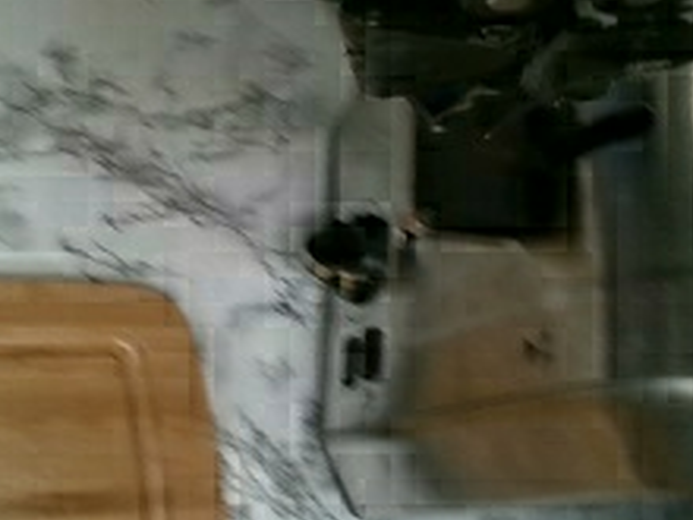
Of the two, point x=363, y=496 and point x=571, y=474, the one nearest the camera is point x=571, y=474.
The picture puts point x=61, y=266 at a depth of 31.9 centimetres.
Looking at point x=672, y=181 and point x=496, y=395, what sits nearer the lens is point x=672, y=181.
Measured point to point, point x=672, y=181 and point x=641, y=464 are 5.6 centimetres apart.
Point x=641, y=464 lies at roughly 19.6 centimetres from the camera.
